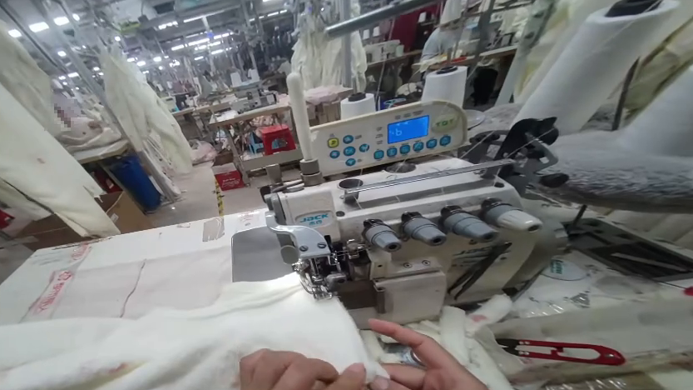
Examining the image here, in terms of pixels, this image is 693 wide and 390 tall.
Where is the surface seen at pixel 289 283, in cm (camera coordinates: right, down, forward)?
(-5.6, 12.4, 26.3)

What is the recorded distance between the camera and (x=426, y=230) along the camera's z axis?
0.793 feet

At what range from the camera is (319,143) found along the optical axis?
286 millimetres

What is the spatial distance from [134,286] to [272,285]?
1.158 ft

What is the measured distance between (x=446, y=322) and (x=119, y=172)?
8.459 ft

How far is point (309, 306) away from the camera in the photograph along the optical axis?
0.785 feet

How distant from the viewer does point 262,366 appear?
149 millimetres

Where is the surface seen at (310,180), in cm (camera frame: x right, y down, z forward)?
(-3.3, -1.8, 25.2)

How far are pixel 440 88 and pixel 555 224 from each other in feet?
1.022

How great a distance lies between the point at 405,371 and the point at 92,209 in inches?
31.79

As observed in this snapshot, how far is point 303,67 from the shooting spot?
8.421ft

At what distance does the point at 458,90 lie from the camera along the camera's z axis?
1.763ft

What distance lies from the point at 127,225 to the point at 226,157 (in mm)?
1347

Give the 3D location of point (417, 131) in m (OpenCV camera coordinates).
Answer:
(0.062, -0.080, 0.315)

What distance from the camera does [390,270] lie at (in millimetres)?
282

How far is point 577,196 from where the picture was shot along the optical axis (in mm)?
395

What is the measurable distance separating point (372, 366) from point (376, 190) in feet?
0.627

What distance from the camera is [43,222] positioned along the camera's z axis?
1174 millimetres
